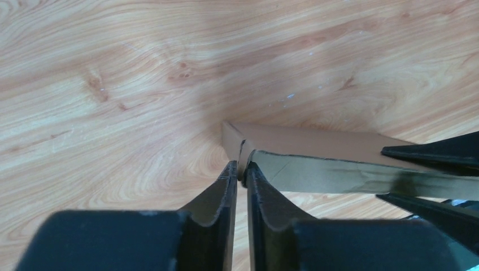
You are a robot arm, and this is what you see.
Prompt: Give the depth of the cardboard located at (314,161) relative to the camera.
Response: I'd say 15.3 cm.

Prompt: Which way should I jog the tool to line it up with the cardboard, left or right?
Response: For the cardboard, it's right.

